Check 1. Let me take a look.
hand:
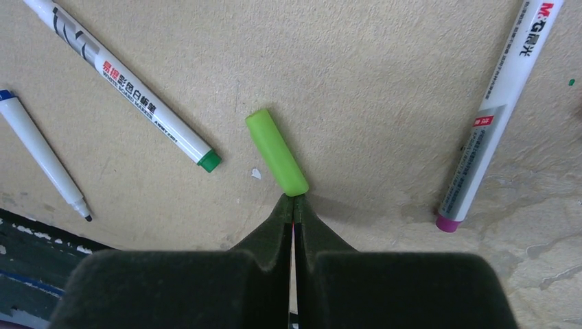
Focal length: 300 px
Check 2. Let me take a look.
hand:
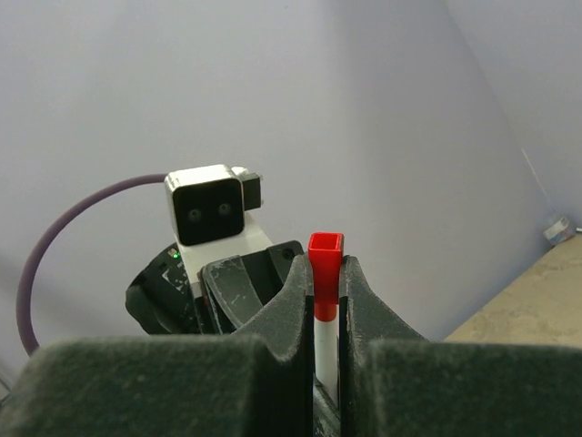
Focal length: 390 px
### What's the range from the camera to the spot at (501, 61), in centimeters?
71.8 centimetres

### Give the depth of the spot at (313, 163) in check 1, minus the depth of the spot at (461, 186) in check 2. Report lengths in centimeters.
-64.5 centimetres

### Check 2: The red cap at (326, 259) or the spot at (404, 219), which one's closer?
the red cap at (326, 259)

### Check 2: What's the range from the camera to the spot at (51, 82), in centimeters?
68.0 centimetres

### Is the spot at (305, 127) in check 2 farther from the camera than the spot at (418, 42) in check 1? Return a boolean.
true

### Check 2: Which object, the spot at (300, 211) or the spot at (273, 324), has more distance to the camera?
the spot at (300, 211)

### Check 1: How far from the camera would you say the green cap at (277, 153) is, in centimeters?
13.2 centimetres

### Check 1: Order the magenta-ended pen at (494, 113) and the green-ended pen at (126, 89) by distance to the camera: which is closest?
the magenta-ended pen

